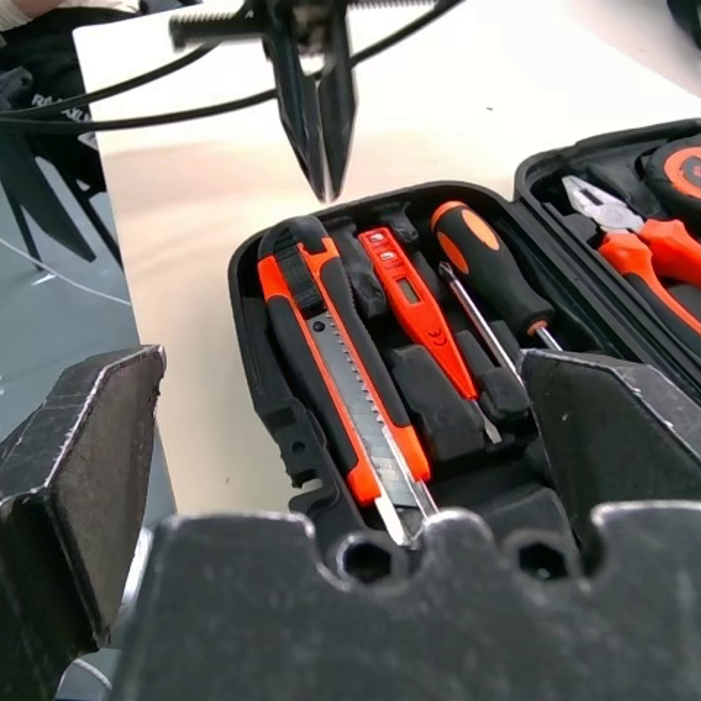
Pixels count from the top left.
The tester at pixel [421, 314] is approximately 2 centimetres in width.
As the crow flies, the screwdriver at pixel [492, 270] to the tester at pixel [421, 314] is 4 centimetres.
